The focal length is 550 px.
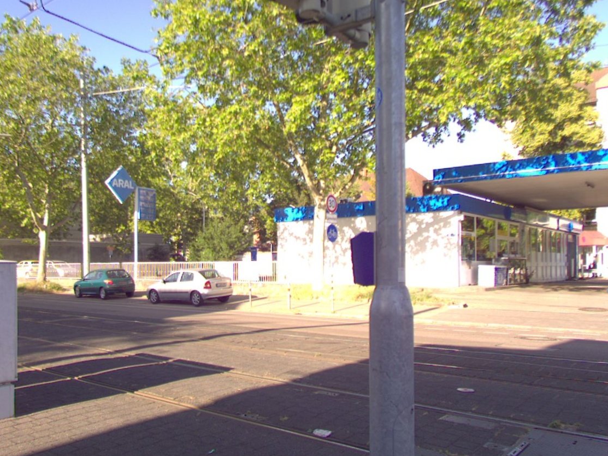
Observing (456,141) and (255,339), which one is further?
(456,141)

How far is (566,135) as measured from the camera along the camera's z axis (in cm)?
5207

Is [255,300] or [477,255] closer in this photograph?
[255,300]

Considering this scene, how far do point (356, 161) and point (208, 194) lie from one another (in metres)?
34.2

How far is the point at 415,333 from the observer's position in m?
11.7

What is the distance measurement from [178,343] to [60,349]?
196cm

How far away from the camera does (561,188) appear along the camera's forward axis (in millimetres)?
26179

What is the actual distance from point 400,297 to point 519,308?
3785mm

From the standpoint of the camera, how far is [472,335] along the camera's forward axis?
38.5 feet

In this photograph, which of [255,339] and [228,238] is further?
[228,238]

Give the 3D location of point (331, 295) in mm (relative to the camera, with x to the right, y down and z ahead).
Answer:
(1021, 2513, 20897)

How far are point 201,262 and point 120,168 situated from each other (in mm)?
8590

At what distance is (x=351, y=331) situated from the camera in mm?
11860

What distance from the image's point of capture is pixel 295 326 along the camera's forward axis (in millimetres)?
12449

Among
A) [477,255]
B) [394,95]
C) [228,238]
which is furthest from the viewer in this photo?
[228,238]

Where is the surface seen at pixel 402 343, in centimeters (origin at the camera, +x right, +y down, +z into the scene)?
(165, 191, 940)

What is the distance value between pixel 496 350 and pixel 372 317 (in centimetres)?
798

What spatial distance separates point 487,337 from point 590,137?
45.9m

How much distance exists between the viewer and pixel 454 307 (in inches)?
701

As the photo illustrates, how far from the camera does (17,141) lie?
2900 cm

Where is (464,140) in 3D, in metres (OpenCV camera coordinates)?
(5.98, -3.18, 21.53)

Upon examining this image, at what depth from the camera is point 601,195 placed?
1144 inches

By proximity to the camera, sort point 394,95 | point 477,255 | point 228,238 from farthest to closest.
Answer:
point 228,238 > point 477,255 > point 394,95
